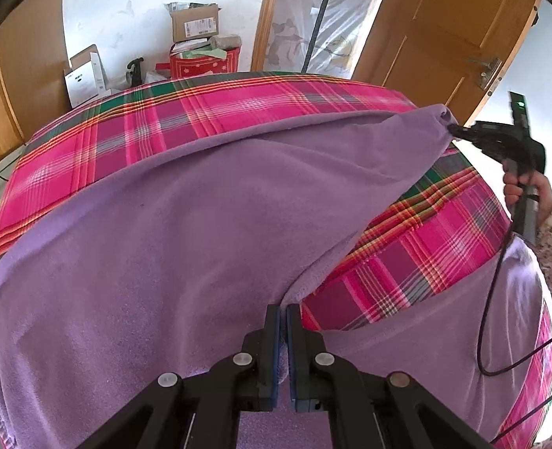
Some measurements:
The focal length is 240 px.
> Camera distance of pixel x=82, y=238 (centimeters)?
14.6 centimeters
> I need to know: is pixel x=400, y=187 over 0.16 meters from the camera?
yes
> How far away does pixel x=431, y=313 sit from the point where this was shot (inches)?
6.0 inches
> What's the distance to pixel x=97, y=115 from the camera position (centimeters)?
24.2 centimeters
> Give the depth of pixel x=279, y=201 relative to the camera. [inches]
7.3 inches
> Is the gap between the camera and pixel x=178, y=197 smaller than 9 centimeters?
no
